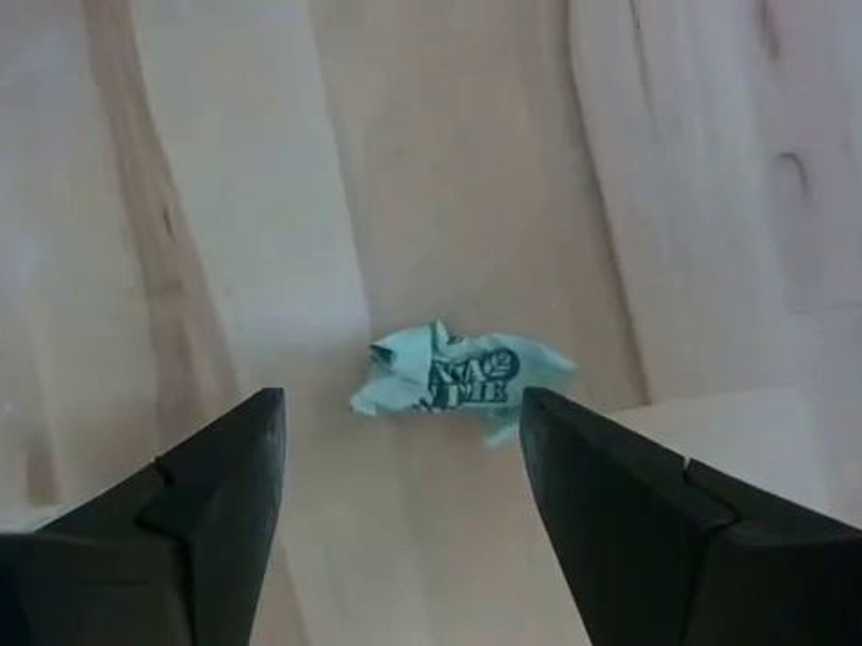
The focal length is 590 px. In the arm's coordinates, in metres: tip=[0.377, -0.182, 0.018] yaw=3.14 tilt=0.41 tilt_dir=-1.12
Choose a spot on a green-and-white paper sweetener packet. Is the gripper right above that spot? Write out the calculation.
Green-and-white paper sweetener packet: pixel (442, 374)
Spot straight below the gripper: (426, 409)
Offset right in the picture ≈ 0.003 m
Offset up in the picture ≈ 0.008 m
Picture right, in the arm's axes = (cos(yaw), sin(yaw)) = (cos(3.14), sin(3.14)) = (-1.000, 0.002)
Picture up, in the arm's axes = (-sin(yaw), cos(yaw)) = (-0.002, -1.000)
Move = offset right × picture right + offset up × picture up = 0.003 × (-1.000, 0.002) + 0.008 × (-0.002, -1.000) = (-0.003, -0.008) m
Target = tip + move = (0.377, -0.182) + (-0.003, -0.008) = (0.374, -0.190) m
Distance to move = √((-0.003)² + (-0.008)²) = 0.009 m
Lined up (within 0.02 m)? 0.009 < 0.02, so yes
